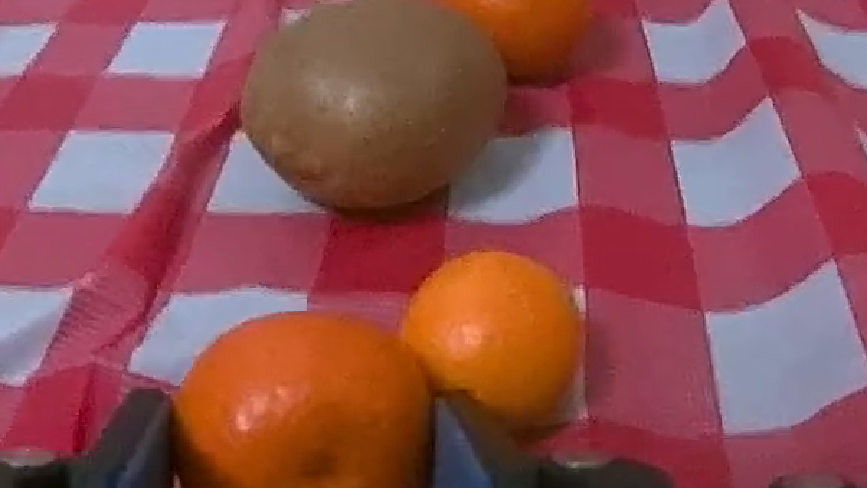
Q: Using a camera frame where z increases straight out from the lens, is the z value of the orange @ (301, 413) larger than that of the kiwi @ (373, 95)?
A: no
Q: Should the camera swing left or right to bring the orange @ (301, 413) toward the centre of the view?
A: left
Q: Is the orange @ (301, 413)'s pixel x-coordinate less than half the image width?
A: yes
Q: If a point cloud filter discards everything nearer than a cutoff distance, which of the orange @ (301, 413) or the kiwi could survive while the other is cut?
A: the kiwi
